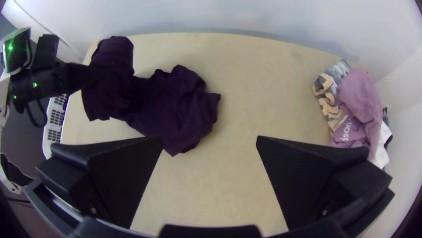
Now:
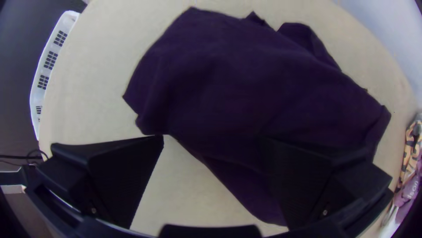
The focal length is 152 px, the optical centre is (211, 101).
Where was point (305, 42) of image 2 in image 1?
[177, 75]
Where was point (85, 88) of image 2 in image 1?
[94, 126]
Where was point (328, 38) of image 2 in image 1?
[202, 62]
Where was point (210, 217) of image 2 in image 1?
[161, 169]
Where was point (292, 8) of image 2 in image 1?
[181, 54]
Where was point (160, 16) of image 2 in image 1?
hidden
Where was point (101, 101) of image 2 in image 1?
[105, 129]
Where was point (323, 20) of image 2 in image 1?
[200, 52]
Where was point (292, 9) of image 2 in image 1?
[182, 55]
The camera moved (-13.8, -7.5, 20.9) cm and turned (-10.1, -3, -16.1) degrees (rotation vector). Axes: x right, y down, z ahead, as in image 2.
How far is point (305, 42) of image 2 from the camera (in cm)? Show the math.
Match in image 1: (177, 75)
Lens distortion: too large to triangulate
Depth ~ 13.4 cm
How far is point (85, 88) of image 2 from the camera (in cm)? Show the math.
Match in image 1: (94, 126)
Lens distortion: too large to triangulate
Depth ~ 21.9 cm
